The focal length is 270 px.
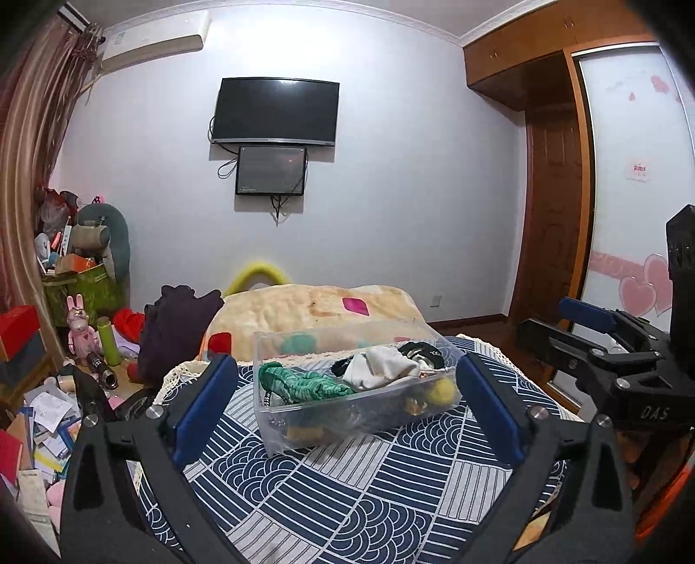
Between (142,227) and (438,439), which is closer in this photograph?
(438,439)

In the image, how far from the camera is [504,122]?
1.776 meters

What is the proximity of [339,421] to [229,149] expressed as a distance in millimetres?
1579

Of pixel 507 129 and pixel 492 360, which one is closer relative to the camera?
pixel 492 360

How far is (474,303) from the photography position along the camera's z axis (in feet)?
7.103

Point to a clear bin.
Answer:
[347, 427]

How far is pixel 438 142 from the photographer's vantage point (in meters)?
1.670

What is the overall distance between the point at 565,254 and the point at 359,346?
2047 mm

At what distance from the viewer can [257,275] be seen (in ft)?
5.126

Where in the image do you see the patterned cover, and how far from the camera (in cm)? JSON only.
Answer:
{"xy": [347, 490], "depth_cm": 19.7}

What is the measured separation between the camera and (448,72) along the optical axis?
1.525 meters

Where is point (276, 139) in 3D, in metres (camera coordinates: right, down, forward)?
(-0.406, -0.805, 1.332)

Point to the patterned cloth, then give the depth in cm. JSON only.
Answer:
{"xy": [369, 499], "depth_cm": 18.7}

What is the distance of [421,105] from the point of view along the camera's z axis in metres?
1.556

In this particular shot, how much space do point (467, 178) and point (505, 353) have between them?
138.9 cm

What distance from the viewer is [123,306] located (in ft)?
4.167

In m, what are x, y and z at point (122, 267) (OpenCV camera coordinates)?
(-1.349, -0.075, 1.170)

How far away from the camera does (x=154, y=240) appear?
1.329m

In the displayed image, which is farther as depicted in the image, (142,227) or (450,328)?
(450,328)

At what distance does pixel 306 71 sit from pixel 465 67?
1.349 metres
